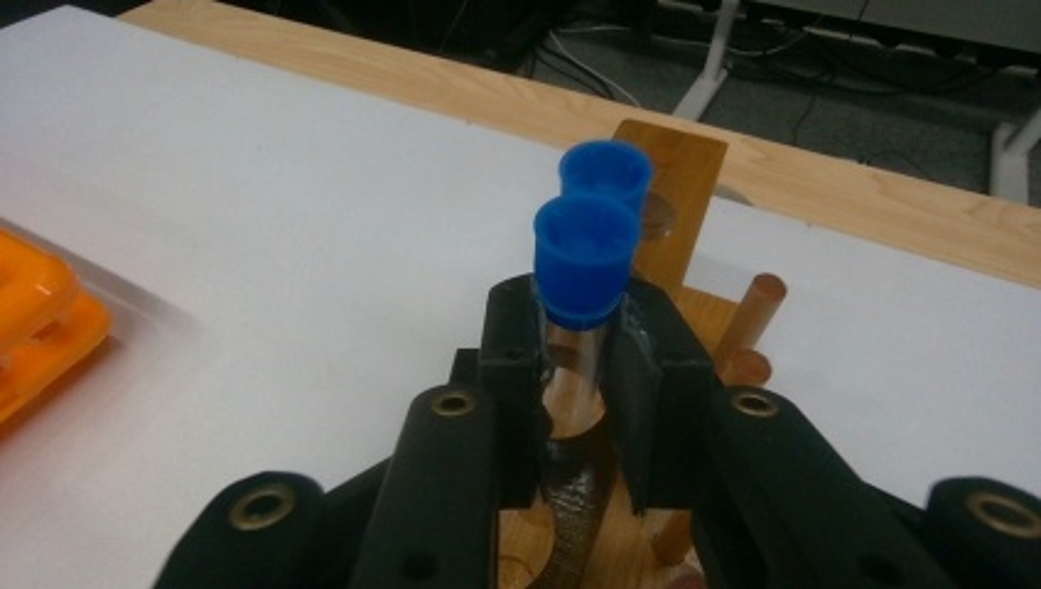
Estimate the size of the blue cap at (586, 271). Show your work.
True span ≈ 1.9 cm
Endpoints: (586, 197), (586, 327)
Apparent span = 327 - 197 = 130 px
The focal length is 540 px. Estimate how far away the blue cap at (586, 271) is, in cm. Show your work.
Depth = focal length · true span / apparent span = 540 · 1.9 / 130 = 7.9 cm
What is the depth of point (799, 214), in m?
0.303
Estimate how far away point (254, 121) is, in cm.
33.3
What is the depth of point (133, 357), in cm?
22.0
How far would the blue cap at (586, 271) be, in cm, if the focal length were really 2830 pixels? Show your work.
Depth = focal length · true span / apparent span = 2830 · 1.9 / 130 = 41.4 cm
